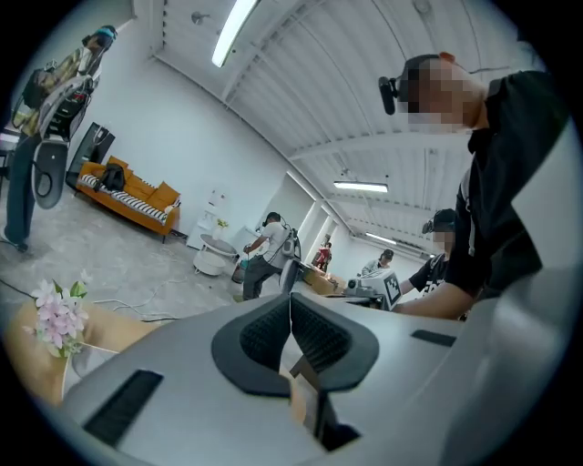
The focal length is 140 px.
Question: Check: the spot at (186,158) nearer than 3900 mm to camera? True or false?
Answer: True.

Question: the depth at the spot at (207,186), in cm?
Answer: Approximately 235.2 cm.

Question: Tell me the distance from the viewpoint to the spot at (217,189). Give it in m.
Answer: The spot at (217,189) sits about 2.286 m away.

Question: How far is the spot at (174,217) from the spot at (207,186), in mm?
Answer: Around 866 mm, point to point.

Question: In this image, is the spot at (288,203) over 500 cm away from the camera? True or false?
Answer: False.

